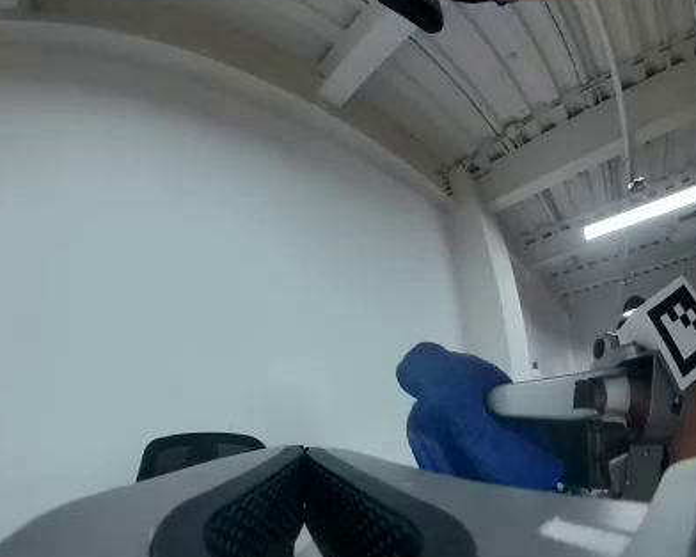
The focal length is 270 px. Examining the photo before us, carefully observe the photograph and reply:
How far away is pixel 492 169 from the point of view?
293.9cm

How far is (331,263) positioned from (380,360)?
610mm

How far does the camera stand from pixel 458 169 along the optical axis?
2.951 m

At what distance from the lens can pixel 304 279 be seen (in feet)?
4.448

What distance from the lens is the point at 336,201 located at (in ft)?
5.809

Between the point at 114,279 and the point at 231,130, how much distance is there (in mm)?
1127

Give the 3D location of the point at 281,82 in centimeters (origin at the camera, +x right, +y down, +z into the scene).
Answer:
(-41.1, -140.7, 169.9)

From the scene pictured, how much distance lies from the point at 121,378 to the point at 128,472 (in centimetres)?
33.5

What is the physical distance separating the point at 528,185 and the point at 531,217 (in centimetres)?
120.9

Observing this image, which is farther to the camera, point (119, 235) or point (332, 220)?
point (332, 220)

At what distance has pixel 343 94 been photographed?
188.4 centimetres

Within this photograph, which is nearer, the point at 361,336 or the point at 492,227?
the point at 361,336

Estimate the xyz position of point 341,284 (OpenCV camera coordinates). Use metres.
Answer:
(-0.033, 0.033, 1.502)

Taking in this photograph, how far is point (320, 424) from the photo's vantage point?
41.38 inches

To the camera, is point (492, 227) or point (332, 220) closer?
point (332, 220)

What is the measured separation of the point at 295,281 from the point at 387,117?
80.25 inches

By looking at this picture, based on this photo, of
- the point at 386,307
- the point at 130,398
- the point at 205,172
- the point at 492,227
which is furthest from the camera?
the point at 492,227

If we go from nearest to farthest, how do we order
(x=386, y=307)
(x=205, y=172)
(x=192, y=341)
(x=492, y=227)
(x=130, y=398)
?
1. (x=130, y=398)
2. (x=192, y=341)
3. (x=205, y=172)
4. (x=386, y=307)
5. (x=492, y=227)

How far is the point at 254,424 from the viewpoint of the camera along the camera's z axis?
2.956ft

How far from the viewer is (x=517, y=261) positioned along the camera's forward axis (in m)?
3.927

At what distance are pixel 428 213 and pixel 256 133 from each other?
5.525 feet

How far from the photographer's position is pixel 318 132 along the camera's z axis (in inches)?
77.98

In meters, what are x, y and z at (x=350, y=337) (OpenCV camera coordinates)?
(0.018, 0.307, 1.373)
